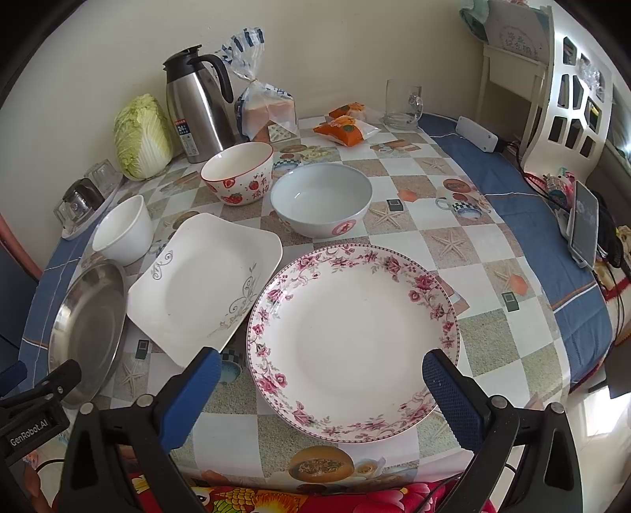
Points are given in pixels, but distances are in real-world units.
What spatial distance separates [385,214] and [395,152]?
18.6cm

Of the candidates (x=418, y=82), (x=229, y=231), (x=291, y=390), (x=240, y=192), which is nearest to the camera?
(x=291, y=390)

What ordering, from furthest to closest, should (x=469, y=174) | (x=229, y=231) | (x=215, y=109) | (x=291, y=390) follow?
(x=215, y=109) → (x=469, y=174) → (x=229, y=231) → (x=291, y=390)

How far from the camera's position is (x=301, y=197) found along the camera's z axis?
0.291m

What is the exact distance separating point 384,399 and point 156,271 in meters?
0.296

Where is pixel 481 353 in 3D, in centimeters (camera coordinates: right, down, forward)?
(15.9, 7.3, 19.1)

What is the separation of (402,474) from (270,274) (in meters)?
0.221

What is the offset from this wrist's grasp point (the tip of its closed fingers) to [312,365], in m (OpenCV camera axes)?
(-0.007, 0.039, 0.071)

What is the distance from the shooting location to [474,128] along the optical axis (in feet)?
1.327

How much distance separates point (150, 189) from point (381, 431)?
1.974ft

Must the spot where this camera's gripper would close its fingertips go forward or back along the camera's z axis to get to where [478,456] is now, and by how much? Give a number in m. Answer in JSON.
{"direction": "back", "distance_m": 0.088}

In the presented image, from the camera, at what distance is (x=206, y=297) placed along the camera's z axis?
24.8 centimetres

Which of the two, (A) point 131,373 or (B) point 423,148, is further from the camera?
(B) point 423,148

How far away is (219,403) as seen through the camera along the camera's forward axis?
0.188 metres

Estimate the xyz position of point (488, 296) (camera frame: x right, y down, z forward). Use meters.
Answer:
(0.189, 0.020, 0.223)

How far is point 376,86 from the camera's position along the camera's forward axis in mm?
471

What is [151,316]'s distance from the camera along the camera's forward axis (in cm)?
22.9

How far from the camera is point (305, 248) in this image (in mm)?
282

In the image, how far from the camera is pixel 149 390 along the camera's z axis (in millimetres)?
194

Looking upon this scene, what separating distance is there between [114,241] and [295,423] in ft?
1.079

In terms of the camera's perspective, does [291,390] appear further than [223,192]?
No

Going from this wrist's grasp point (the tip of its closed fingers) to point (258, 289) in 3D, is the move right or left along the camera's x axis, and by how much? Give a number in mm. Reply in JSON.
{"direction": "left", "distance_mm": 59}

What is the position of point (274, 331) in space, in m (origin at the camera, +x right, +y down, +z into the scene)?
(-0.041, 0.048, 0.215)

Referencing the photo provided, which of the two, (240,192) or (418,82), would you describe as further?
(418,82)

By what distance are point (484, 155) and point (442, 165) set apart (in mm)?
163

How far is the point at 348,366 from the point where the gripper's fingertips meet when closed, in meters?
0.083

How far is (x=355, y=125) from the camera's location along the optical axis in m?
0.395
